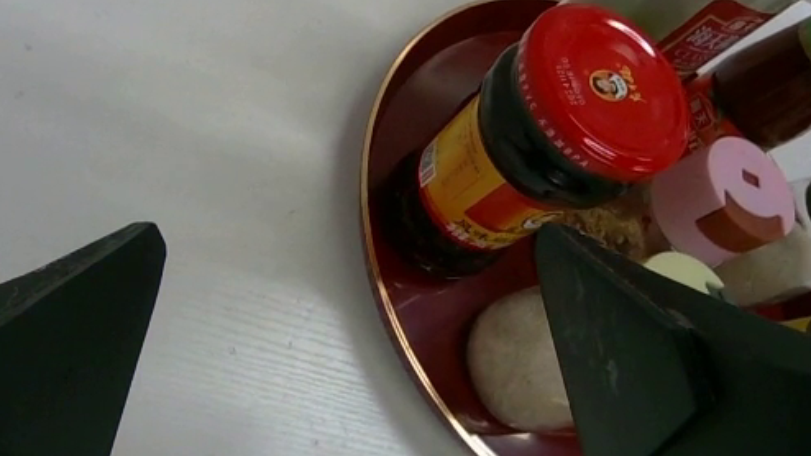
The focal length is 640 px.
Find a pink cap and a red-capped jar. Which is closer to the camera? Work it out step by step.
Pink cap: pixel (724, 202), depth: about 25.1 cm
Red-capped jar: pixel (578, 115), depth: about 20.1 cm
Comparison: 20.1 < 25.1
Closer to the camera: red-capped jar
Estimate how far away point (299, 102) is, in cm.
32.9
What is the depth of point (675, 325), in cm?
8.5
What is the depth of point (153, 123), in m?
0.295
